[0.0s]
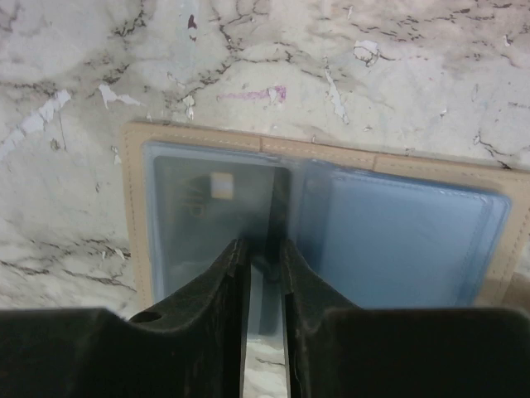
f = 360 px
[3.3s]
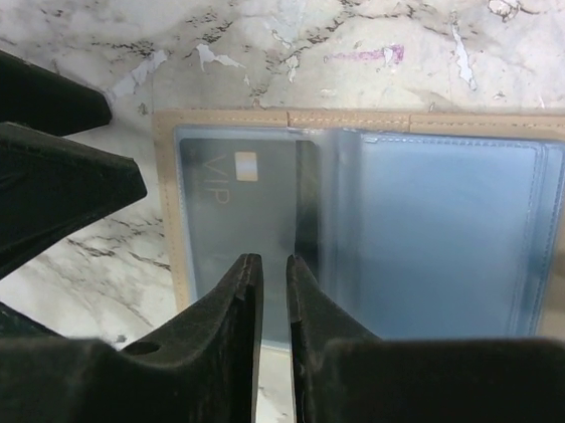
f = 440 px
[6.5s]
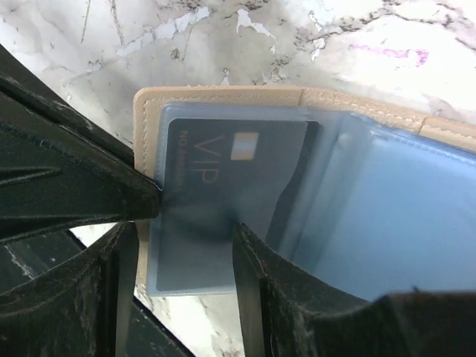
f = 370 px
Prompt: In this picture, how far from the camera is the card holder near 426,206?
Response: Approximately 4.9 in

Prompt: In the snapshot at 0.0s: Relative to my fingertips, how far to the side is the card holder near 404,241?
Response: 2.1 in to the right

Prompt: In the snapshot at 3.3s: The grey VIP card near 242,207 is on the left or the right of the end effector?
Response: Left

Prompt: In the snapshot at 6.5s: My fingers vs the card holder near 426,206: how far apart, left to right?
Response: 3.3 in to the right

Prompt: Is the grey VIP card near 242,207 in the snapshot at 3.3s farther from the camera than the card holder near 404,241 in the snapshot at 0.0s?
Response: Yes

